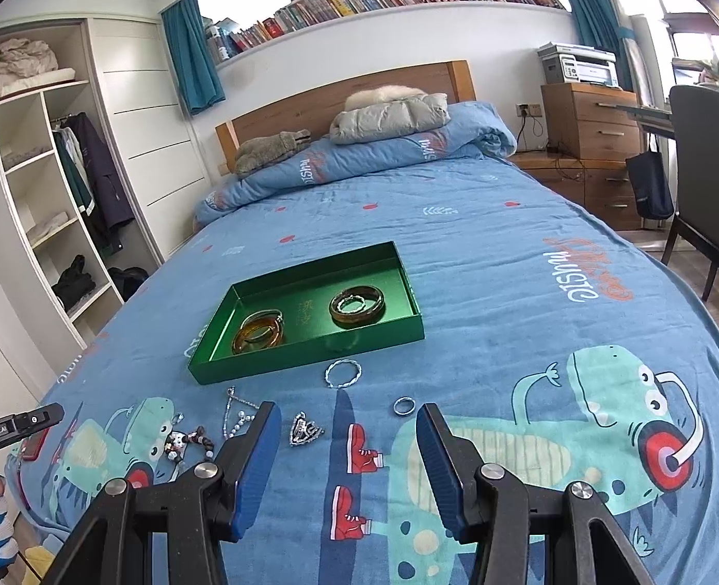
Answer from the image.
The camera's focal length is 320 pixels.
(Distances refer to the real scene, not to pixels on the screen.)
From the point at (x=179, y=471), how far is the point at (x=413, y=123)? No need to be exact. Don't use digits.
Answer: One thousand four hundred nine millimetres.
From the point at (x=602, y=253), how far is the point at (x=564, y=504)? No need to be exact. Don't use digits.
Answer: Five hundred fourteen millimetres.
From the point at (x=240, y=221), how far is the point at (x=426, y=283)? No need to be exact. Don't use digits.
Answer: Nine hundred eighty-six millimetres.
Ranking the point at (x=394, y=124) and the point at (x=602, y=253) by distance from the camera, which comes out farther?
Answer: The point at (x=394, y=124).
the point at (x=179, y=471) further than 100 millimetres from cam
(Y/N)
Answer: Y.
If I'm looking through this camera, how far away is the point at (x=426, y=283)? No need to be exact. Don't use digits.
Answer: Four hundred fifty-one millimetres.
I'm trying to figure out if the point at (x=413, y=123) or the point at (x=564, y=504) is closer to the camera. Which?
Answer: The point at (x=564, y=504).
